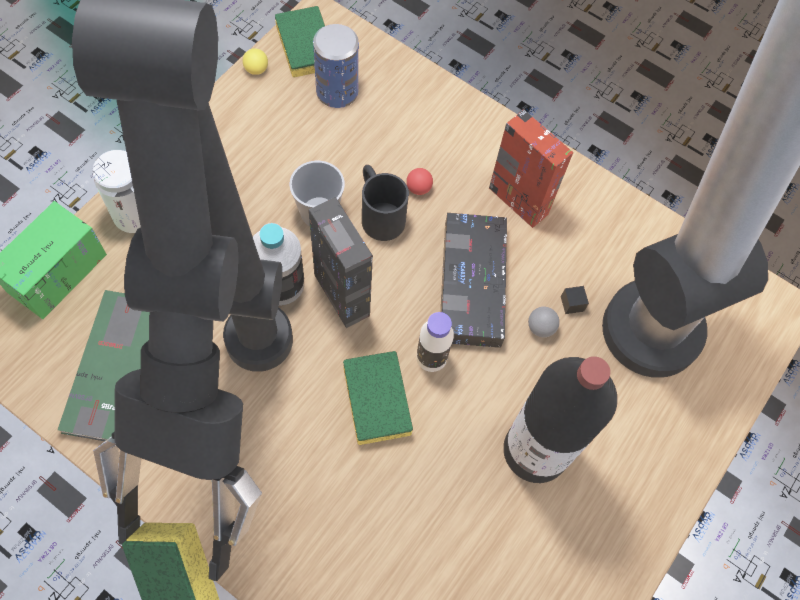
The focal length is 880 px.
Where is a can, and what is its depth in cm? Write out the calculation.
Pixel: (336, 65)
Edge pixels: (336, 24), (336, 107)
Apparent span = 107 − 24 = 83 px
Real span ≈ 12.8 cm
Distance = focal length × real span / apparent span = 880 × 12.8 / 83 = 135.7 cm
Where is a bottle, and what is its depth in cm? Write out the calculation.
Pixel: (560, 418)
Edge pixels: (532, 391), (588, 443)
Apparent span = √((588 − 532)² + (443 − 391)²) = 76 px
Real span ≈ 8.4 cm
Distance = focal length × real span / apparent span = 880 × 8.4 / 76 = 97.3 cm
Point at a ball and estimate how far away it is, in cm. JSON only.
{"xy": [419, 181], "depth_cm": 128.1}
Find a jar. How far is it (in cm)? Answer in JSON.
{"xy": [117, 189], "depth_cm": 115.6}
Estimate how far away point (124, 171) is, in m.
1.16
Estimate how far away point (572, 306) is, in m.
1.22
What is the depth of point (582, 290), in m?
1.23
